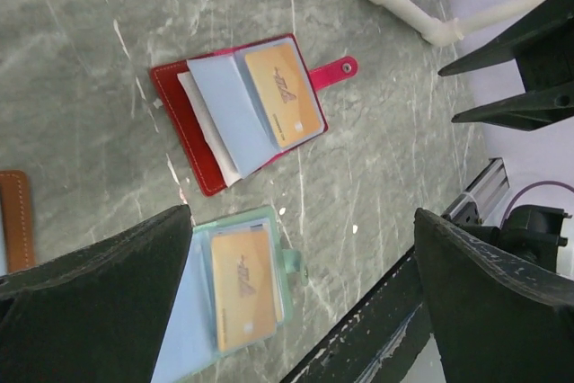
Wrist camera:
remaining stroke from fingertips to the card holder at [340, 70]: 249 millimetres.
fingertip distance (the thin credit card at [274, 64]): 230 millimetres.
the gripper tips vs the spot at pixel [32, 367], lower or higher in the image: Higher.
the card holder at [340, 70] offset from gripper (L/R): 28 millimetres right.
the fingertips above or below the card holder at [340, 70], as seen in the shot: Below.
